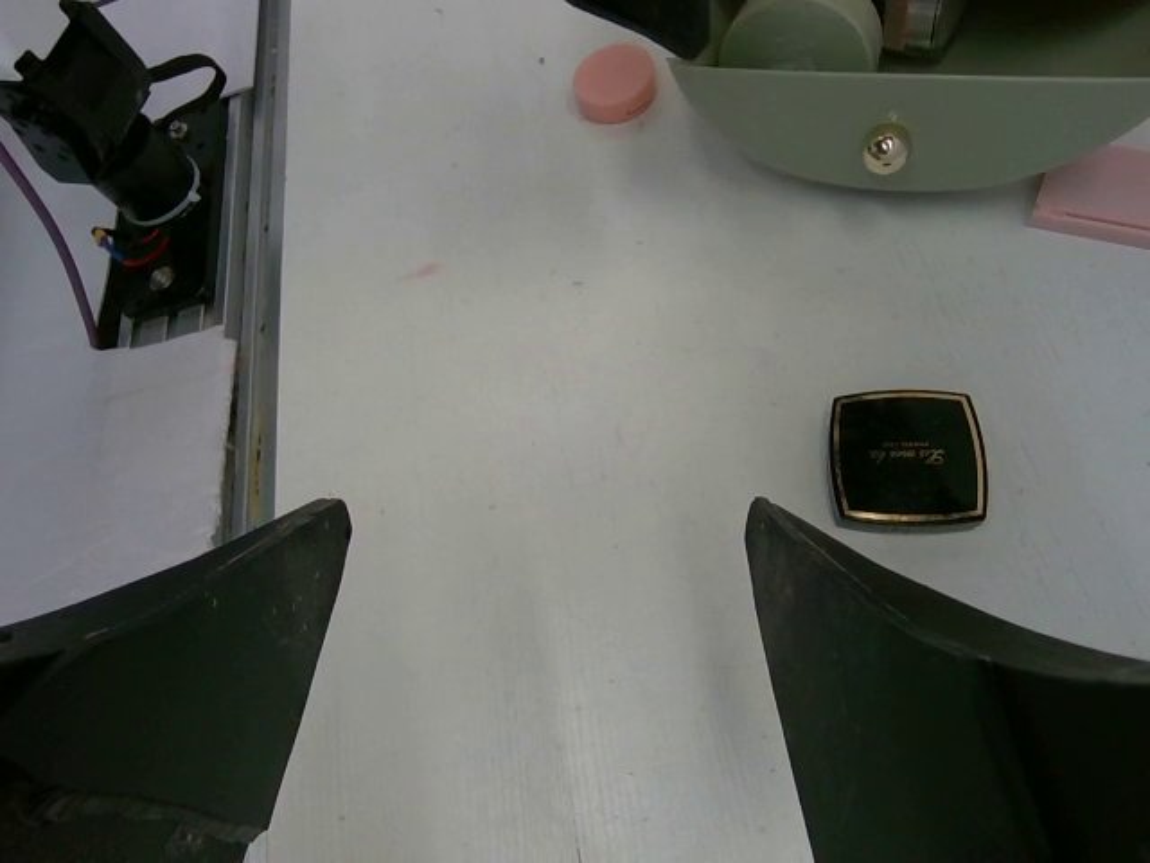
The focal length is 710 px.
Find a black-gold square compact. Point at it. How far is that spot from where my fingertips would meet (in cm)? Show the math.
Where the fingertips would meet: pixel (545, 520), depth ≈ 14.9 cm
Black-gold square compact: pixel (908, 461), depth ≈ 32.2 cm
Forward = object depth - fingertip depth = 32.2 - 14.9 = 17.3 cm
Right of the fingertips ≈ 15.9 cm
Down from the fingertips ≈ -0.8 cm
Total distance = sqrt(forward^2 + right^2 + down^2) = sqrt(17.3^2 + 15.9^2 + (-0.8)^2) = 23.5 cm
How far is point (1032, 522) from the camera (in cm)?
31.8
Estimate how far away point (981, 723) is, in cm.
6.7
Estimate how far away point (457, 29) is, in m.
0.545
